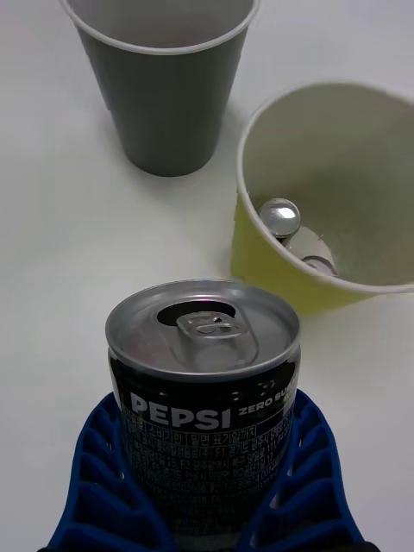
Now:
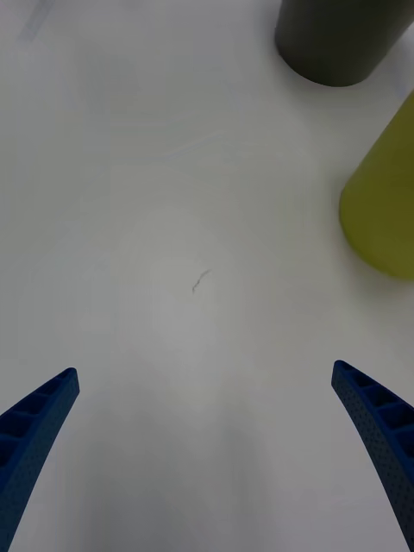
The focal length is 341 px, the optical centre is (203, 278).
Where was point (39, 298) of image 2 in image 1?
[20, 486]
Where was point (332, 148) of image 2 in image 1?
[209, 230]
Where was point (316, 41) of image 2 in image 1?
[156, 154]
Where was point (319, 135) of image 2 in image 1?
[194, 224]
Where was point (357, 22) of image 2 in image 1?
[180, 137]
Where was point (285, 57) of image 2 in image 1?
[139, 166]
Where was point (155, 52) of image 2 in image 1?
[28, 212]
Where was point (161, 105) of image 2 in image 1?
[52, 260]
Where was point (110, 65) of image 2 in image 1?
out of view
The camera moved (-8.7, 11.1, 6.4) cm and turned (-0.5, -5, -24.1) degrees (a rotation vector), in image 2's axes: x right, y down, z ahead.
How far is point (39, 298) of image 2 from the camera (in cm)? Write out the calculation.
In image 1: (20, 486)
Lens distortion: small
With the camera's turn undone = (20, 486) rotated by (0.5, 5, 24.1) degrees = (-7, 390)
Shift in y = 390 - 298 = 92 px
Pixels from centre = 390 - 278 = 112 px
Depth = (focal length · move down - pixels from centre · move ahead) / shift = (341 · 11.1 - 112 · 6.4) / 92 = (3785.1 - 716.8) / 92 = 3068.3 / 92 = 33.4 cm
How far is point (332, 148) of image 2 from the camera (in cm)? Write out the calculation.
In image 1: (209, 230)
Lens distortion: small
With the camera's turn undone = (209, 230) rotated by (0.5, 5, 24.1) degrees = (258, 240)
Shift in y = 240 - 148 = 92 px
Pixels from centre = 240 - 278 = -38 px
Depth = (focal length · move down - pixels from centre · move ahead) / shift = (341 · 11.1 - (-38) · 6.4) / 92 = (3785.1 - (-243.2)) / 92 = 4028.3 / 92 = 43.8 cm
